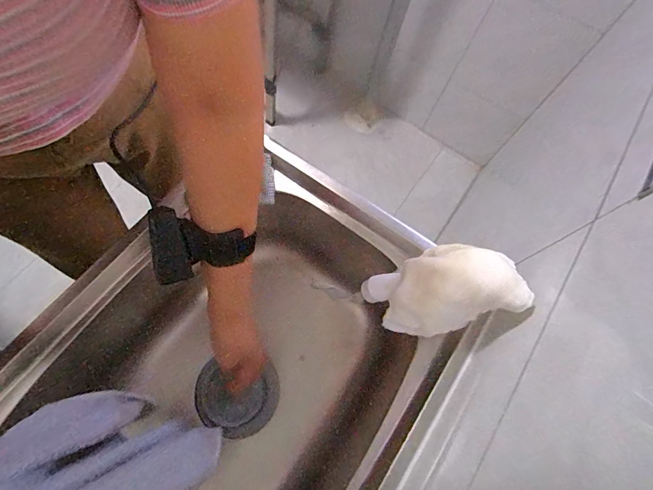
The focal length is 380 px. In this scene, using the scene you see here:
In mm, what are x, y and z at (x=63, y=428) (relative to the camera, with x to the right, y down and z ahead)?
(-217, 151, 292)

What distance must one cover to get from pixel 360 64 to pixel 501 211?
2.245 ft

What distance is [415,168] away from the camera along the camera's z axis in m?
1.484

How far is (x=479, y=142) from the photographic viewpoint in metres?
1.337

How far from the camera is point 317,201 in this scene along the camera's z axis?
463mm

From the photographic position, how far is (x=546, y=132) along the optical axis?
115.6cm

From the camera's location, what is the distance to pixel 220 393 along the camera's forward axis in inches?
19.10

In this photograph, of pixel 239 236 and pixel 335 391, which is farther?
pixel 335 391

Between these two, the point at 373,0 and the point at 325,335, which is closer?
the point at 325,335

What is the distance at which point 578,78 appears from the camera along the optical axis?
1.039 m

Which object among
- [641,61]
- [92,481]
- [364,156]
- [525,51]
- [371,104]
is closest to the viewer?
[92,481]

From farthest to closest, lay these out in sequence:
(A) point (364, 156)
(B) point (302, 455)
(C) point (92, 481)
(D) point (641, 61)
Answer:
(A) point (364, 156) → (D) point (641, 61) → (B) point (302, 455) → (C) point (92, 481)

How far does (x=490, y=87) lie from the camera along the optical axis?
120.7 centimetres

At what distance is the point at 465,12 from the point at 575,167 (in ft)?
1.712

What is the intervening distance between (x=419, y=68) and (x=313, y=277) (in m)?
1.021

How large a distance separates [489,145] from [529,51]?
0.976 feet

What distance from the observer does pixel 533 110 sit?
1.168 metres

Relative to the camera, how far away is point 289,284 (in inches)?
21.75

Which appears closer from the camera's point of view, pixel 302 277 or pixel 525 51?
pixel 302 277

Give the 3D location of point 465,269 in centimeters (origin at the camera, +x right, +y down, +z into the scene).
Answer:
(11.8, 2.1, 33.3)

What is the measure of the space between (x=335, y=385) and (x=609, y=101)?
98.6 cm

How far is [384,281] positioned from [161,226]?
0.219 metres

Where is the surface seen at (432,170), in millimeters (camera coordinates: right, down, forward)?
(397, -281, 1461)
